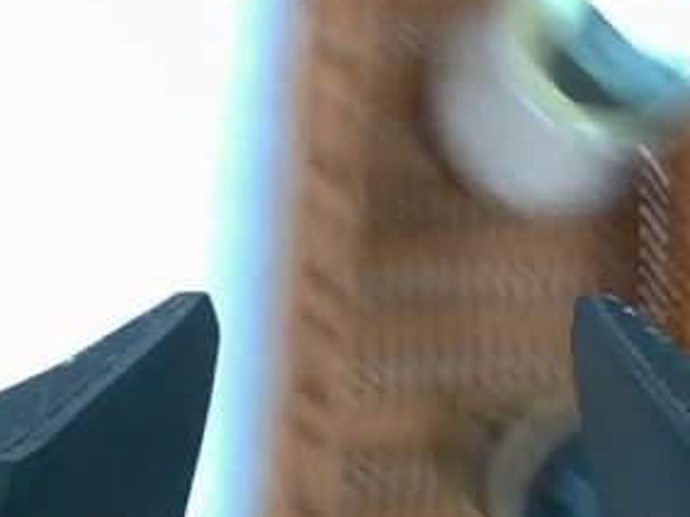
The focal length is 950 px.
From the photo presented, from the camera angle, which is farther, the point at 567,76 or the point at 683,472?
the point at 567,76

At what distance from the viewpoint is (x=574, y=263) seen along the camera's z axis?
28.2 centimetres

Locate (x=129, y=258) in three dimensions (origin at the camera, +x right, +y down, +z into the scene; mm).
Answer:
(-63, 0, 285)

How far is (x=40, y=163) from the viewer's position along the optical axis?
28.6 cm

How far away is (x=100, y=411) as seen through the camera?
0.341 ft

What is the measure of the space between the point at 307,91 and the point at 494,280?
0.088m

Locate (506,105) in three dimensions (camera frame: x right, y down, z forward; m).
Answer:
(0.037, -0.035, 0.216)

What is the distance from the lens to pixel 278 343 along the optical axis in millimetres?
226

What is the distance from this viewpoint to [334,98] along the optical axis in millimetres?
229

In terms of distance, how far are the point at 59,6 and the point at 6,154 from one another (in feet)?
0.156

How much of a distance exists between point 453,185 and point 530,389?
0.212 feet

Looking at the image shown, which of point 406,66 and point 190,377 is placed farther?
point 406,66

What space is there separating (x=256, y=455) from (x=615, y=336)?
0.180m

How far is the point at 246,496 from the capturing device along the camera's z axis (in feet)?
0.918

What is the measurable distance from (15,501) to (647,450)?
0.063 meters

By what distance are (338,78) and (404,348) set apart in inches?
3.40

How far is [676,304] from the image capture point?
0.249 m

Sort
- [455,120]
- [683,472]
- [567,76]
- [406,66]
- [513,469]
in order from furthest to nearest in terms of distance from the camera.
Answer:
[406,66]
[455,120]
[513,469]
[567,76]
[683,472]

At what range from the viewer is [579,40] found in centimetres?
17.6

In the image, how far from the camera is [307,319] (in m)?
0.224

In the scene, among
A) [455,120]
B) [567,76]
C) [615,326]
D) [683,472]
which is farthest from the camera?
[455,120]

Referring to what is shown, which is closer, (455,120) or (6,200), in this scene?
(455,120)

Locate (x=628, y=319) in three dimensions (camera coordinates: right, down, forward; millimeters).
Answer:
(37, 8, 123)
